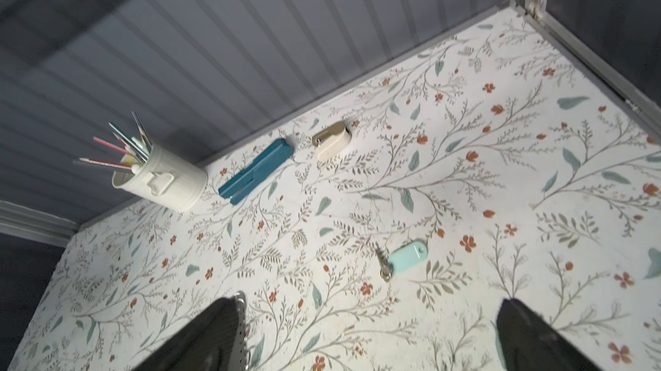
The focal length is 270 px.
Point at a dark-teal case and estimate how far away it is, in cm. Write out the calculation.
Position in the image: (255, 170)
Opposite edges: (225, 198), (288, 144)
Span in the image = sqrt((288 - 225)^2 + (198 - 144)^2) = 83 px
Physical span ≈ 14.2 cm
Distance = focal length * physical span / span in the image = 270 * 14.2 / 83 = 46.2 cm
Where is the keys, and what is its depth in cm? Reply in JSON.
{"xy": [407, 254], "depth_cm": 31.6}
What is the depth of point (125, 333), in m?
0.443
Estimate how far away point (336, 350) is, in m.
0.301
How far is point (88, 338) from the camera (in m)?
0.474
